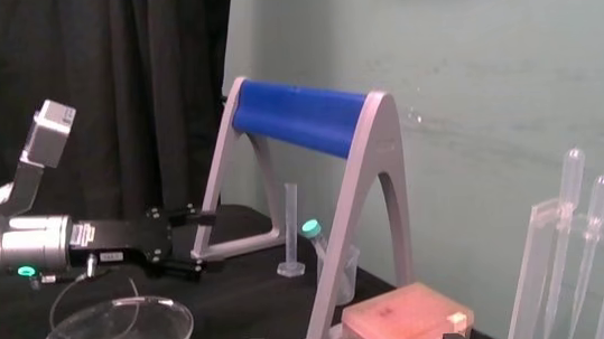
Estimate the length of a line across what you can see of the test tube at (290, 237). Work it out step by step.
True size ~ 13.8 cm
Edges: (290, 184), (290, 276)
Apparent size = 276 - 184 = 92 px
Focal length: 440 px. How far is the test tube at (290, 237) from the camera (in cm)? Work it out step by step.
Distance = focal length * true size / apparent size = 440 * 13.8 / 92 = 66.0 cm
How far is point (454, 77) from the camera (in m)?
0.799
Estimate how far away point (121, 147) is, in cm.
105.0
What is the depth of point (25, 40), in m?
1.047
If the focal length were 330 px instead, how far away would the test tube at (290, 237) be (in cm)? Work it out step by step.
Distance = focal length * true size / apparent size = 330 * 13.8 / 92 = 49.5 cm
